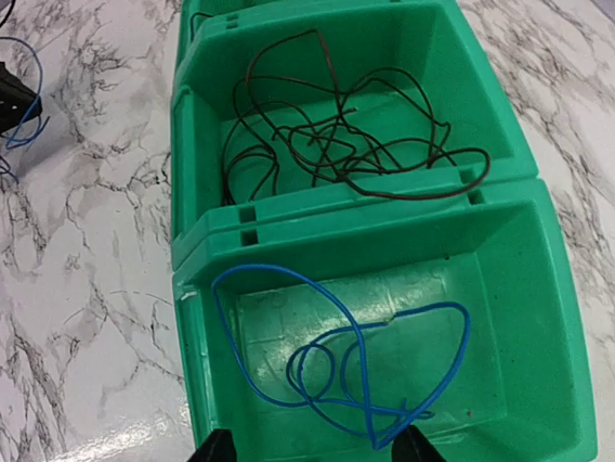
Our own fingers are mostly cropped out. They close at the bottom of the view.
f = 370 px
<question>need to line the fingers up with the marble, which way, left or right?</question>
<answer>Left, judging by the image.</answer>
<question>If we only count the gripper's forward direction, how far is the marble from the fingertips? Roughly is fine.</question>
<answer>Roughly 10 cm.</answer>
